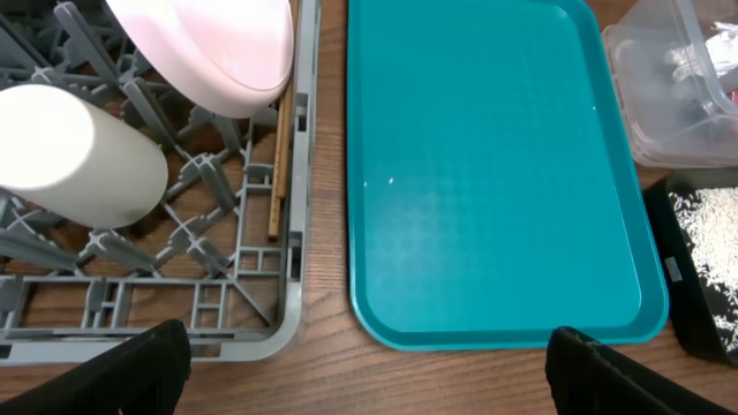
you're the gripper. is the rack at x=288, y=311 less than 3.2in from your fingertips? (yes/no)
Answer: No
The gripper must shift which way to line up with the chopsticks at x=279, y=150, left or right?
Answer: Left
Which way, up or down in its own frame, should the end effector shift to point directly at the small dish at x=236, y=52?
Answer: Up
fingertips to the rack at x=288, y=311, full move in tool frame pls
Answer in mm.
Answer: Left: 44mm; down: 69mm; forward: 89mm
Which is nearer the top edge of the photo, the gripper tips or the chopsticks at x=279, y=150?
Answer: The chopsticks at x=279, y=150
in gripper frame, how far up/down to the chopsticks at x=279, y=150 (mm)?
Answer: Down: 22mm
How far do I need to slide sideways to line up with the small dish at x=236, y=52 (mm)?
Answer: Left: 88mm
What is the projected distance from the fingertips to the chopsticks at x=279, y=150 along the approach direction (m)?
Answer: 0.233m
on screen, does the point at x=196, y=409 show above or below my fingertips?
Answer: Below
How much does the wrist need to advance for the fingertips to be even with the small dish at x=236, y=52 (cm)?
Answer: 19.6cm
